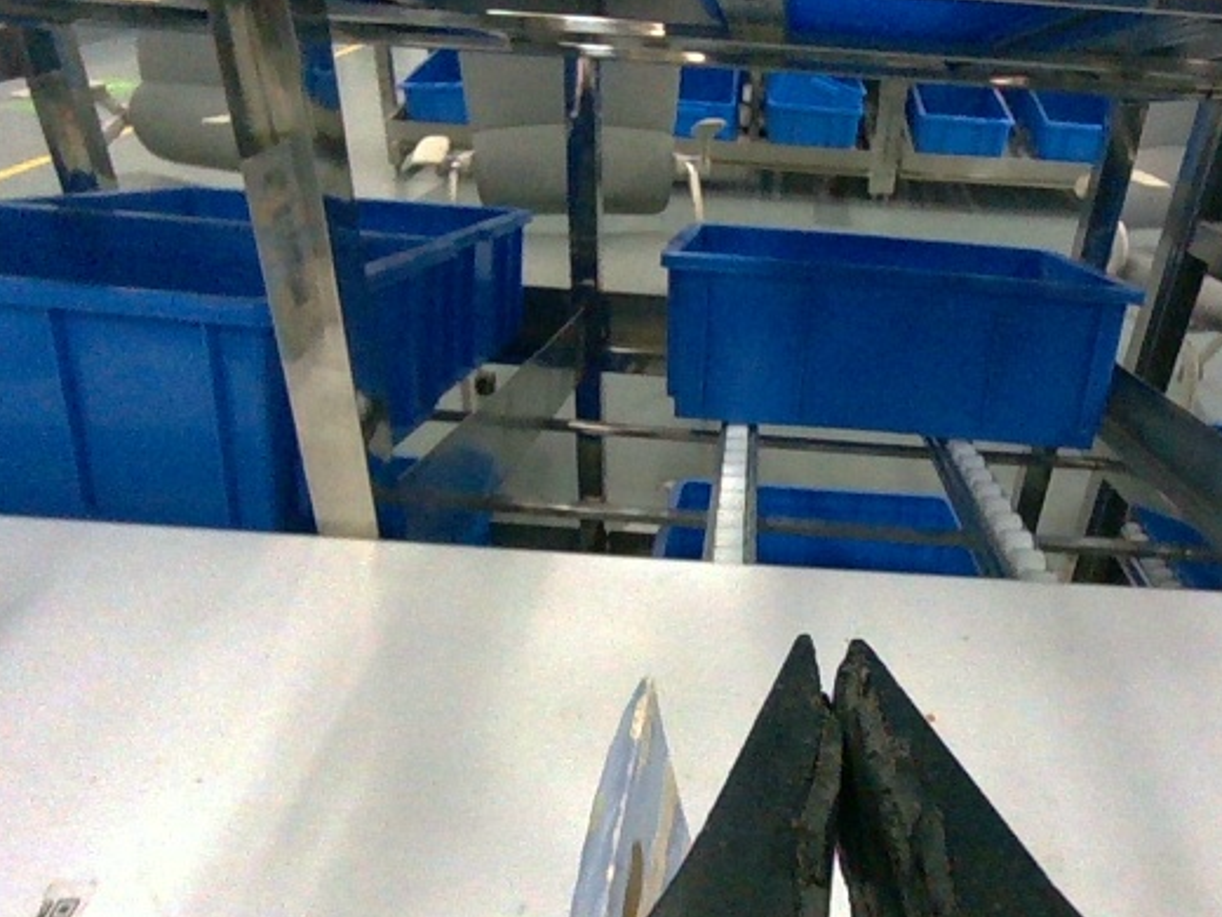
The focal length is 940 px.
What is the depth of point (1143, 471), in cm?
94.8
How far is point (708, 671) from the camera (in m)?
0.475
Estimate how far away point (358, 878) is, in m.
0.369
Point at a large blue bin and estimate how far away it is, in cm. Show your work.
Location: (797, 328)
Edge pixels: (668, 318), (1115, 353)
Span in the image = √((1115 − 668)² + (353 − 318)²) = 448 px
True span ≈ 43.5 cm
Distance from the camera = focal length × true span ÷ span in the image = 940 × 43.5 ÷ 448 = 91.3 cm
